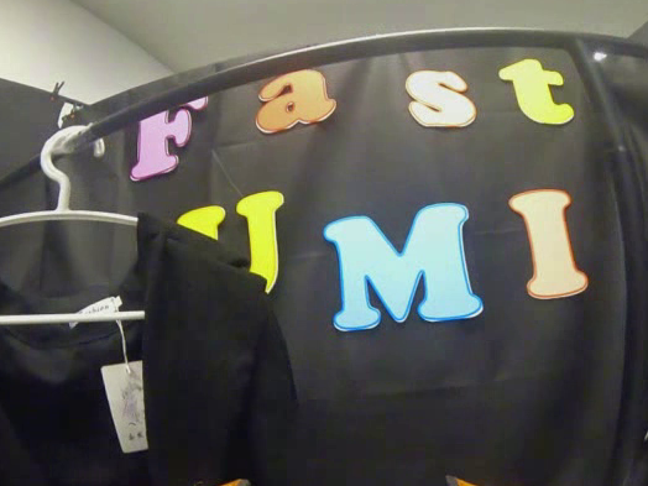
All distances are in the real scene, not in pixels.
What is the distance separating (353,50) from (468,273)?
721mm

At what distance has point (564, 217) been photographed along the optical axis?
0.840 m

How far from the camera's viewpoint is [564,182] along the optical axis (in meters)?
0.861

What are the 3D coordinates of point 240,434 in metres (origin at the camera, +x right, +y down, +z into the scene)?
(-0.082, 0.198, 0.322)

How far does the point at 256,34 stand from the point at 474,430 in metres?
3.221

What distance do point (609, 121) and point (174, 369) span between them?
3.837ft

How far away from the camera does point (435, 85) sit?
99.8 centimetres

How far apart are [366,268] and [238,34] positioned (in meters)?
2.790

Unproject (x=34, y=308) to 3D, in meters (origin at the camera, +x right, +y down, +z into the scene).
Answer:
(-0.284, 0.053, 0.306)

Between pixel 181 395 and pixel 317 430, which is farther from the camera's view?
pixel 317 430

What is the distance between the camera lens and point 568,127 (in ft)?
2.933

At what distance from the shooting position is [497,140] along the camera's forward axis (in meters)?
0.924

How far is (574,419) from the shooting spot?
740mm

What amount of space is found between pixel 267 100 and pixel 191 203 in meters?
0.402

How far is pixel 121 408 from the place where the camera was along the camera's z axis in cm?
30.2

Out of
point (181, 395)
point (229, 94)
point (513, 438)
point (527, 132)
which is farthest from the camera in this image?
point (229, 94)

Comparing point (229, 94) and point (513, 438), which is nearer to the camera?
point (513, 438)

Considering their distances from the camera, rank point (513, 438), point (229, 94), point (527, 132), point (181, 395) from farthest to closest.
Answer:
1. point (229, 94)
2. point (527, 132)
3. point (513, 438)
4. point (181, 395)

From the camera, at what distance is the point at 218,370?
32.5 cm

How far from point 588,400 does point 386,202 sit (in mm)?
752

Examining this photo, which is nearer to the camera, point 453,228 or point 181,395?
point 181,395

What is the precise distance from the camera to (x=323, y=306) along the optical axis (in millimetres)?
911

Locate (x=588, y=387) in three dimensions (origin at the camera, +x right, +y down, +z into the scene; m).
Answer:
(0.647, 0.368, 0.745)
